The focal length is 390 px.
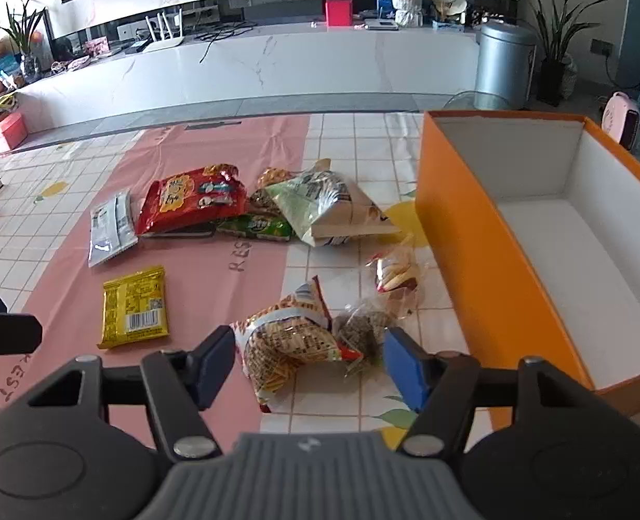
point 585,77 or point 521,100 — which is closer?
point 521,100

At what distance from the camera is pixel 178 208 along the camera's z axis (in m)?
0.38

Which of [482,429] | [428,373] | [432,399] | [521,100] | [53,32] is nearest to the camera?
[432,399]

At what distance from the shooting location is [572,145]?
378 millimetres

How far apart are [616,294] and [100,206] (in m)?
0.63

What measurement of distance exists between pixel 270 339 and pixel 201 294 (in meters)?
0.13

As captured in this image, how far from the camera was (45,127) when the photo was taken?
1.74 metres

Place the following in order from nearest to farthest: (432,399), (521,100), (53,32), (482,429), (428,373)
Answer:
(432,399) < (428,373) < (482,429) < (521,100) < (53,32)

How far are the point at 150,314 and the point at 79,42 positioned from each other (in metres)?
2.25

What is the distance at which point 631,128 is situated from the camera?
1201 mm

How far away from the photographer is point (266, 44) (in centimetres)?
152.6

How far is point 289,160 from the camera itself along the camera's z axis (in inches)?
19.92

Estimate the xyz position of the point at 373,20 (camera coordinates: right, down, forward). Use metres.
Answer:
(0.264, -1.138, 1.597)

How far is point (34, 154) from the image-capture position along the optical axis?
2.038 feet

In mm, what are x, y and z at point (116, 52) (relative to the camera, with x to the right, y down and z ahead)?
(-1064, -1076, 1626)

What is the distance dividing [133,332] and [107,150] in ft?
1.39

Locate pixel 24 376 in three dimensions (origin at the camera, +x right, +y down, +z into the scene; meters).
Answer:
(-0.280, 0.116, 0.280)

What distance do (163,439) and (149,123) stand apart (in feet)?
6.08

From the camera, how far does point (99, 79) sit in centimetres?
158.6

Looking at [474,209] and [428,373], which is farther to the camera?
[474,209]

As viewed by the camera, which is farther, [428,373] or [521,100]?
[521,100]

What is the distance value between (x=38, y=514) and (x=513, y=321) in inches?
9.62

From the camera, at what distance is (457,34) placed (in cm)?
145.5
